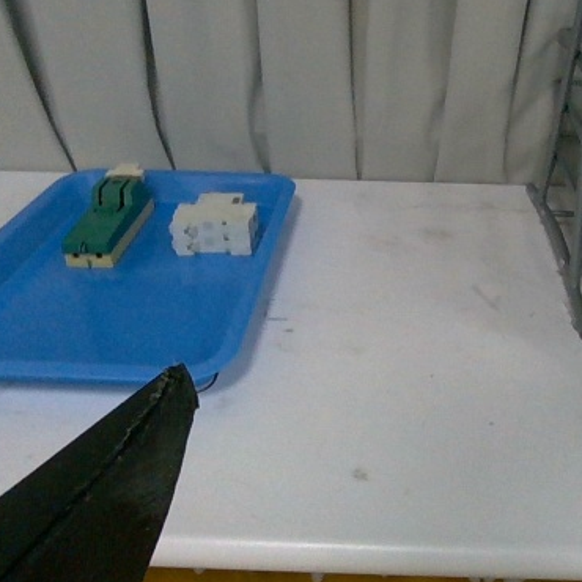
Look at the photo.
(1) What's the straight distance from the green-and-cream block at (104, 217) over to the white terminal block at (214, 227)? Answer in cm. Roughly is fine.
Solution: 12
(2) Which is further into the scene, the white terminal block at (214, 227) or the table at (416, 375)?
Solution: white terminal block
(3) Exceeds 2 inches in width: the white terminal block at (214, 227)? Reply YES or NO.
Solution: YES
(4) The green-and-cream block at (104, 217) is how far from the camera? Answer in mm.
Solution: 620
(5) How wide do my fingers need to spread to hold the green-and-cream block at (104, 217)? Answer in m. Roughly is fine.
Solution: 0.06
